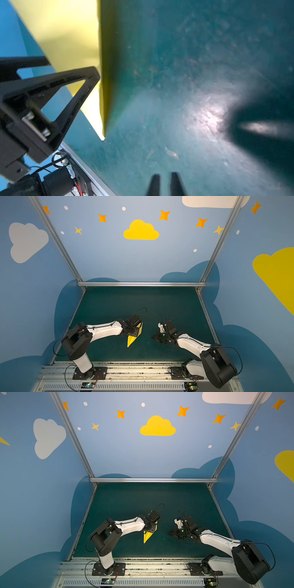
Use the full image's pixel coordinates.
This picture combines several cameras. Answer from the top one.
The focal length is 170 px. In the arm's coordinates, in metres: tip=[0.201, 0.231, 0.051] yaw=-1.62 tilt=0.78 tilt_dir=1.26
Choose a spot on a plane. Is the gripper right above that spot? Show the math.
Plane: pixel (65, 24)
Where the gripper would land: (196, 148)
Offset right in the picture ≈ -0.139 m
Offset up in the picture ≈ 0.088 m
Picture right, in the arm's axes = (cos(yaw), sin(yaw)) = (cos(-1.62), sin(-1.62)) = (-0.049, -0.999)
Picture up, in the arm's axes = (-sin(yaw), cos(yaw)) = (0.999, -0.049)
Move = offset right × picture right + offset up × picture up = -0.139 × (-0.049, -0.999) + 0.088 × (0.999, -0.049) = (0.095, 0.135) m
Target = tip + move = (0.201, 0.231) + (0.095, 0.135) = (0.296, 0.366) m
Distance to move = √(0.095² + 0.135²) = 0.165 m
Lined up (within 0.02 m)? 0.165 ≥ 0.02, so no
